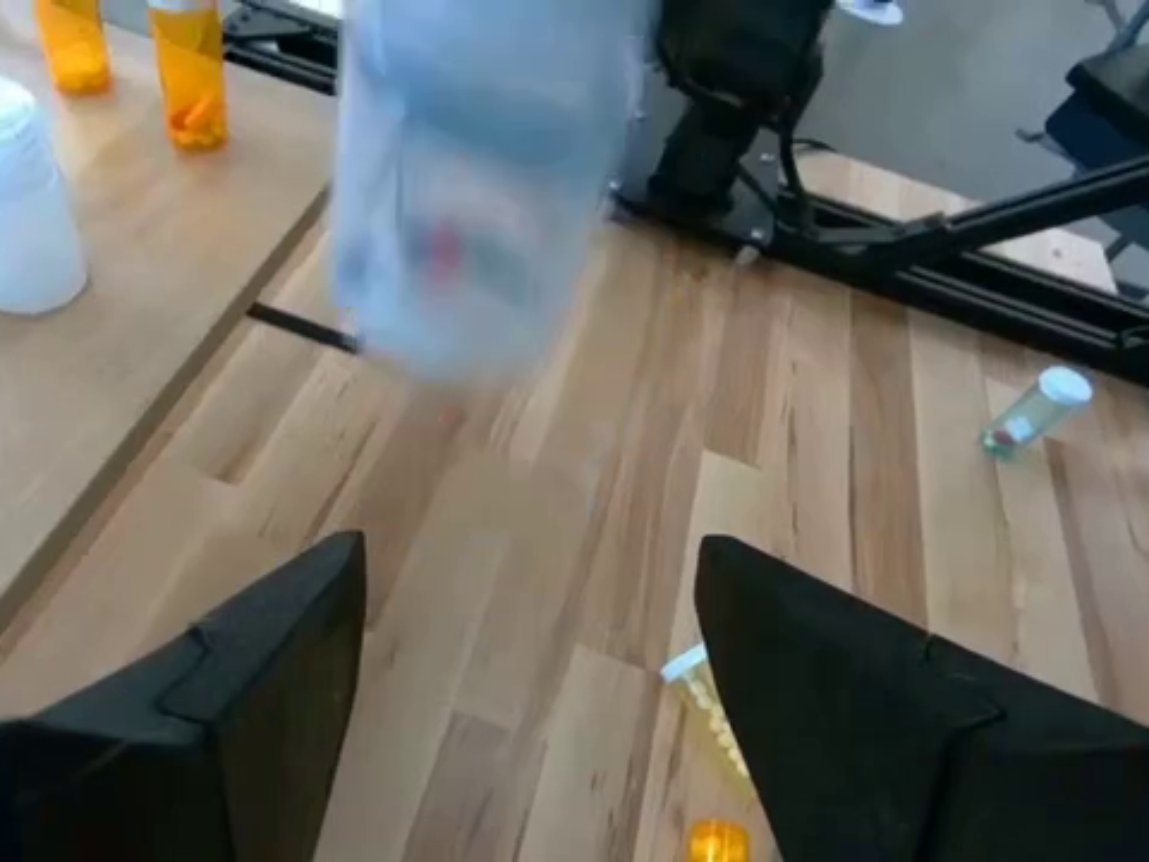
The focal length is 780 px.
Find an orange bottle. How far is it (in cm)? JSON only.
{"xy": [75, 73], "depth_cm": 30.5}
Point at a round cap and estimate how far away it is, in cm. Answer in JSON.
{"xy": [1064, 384], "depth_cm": 44.3}
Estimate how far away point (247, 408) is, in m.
0.41
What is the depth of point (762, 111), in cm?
50.6
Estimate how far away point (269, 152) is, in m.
0.31
